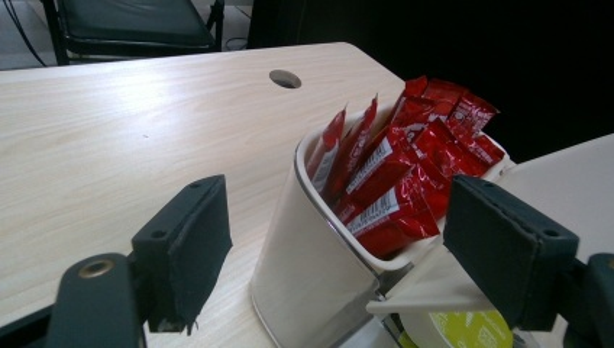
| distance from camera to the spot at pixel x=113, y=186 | 25.6 cm |
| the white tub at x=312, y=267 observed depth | 14.9 cm |
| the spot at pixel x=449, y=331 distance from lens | 13.1 cm |
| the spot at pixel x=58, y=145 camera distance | 26.5 cm |
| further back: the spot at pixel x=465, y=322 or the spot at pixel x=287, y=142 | the spot at pixel x=287, y=142 |
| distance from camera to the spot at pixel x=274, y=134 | 36.5 cm |
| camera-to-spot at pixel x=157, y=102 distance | 33.9 cm |
